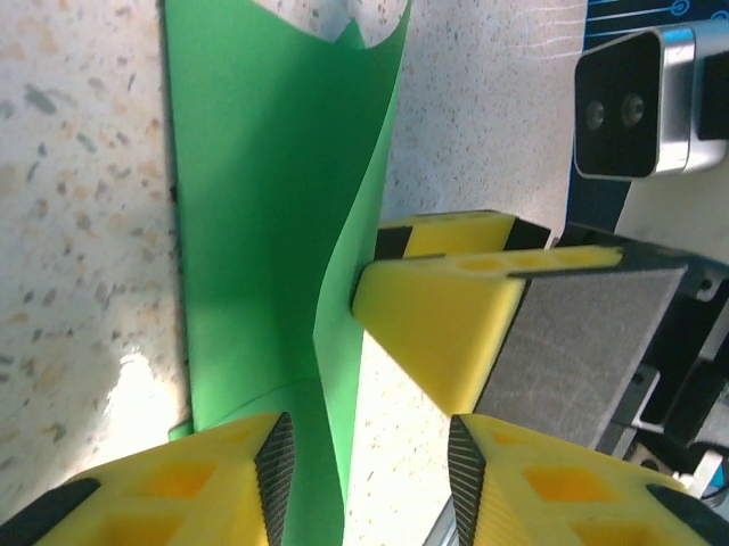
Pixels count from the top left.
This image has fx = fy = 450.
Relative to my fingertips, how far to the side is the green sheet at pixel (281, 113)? Probably 0.025 m to the left.
